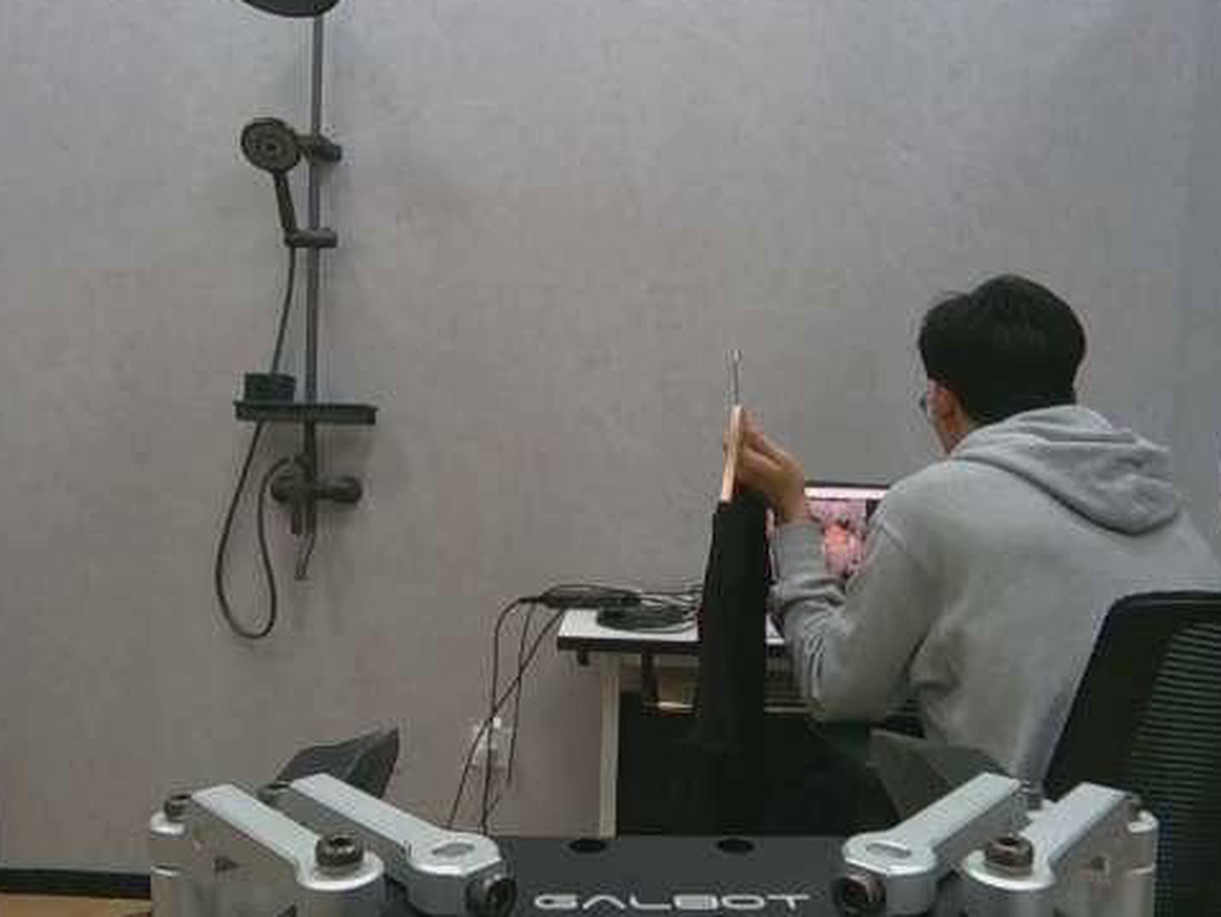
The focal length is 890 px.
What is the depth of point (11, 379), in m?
1.866
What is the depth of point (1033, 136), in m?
1.812
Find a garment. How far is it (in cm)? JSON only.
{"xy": [1005, 550], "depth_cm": 89.1}
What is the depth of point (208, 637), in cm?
188.8
